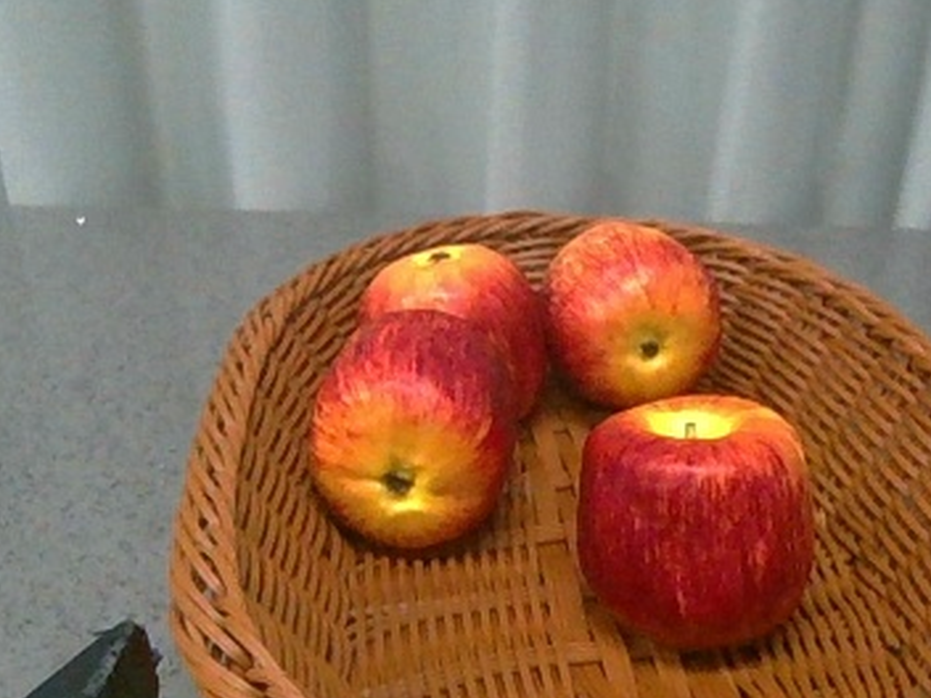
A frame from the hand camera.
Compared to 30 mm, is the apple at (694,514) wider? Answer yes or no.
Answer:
Yes
